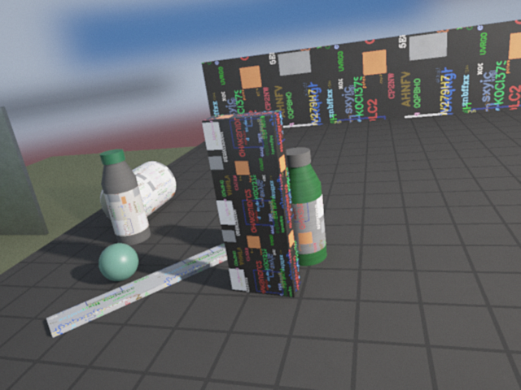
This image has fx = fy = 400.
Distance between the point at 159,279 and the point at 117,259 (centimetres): 5.1
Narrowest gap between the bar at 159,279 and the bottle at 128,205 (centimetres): 10.5
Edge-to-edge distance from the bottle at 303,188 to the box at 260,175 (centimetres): 3.4
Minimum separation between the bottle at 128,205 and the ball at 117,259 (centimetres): 6.8
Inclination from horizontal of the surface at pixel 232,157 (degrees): 90
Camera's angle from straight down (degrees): 70
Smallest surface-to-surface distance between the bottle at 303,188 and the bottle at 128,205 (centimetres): 21.2
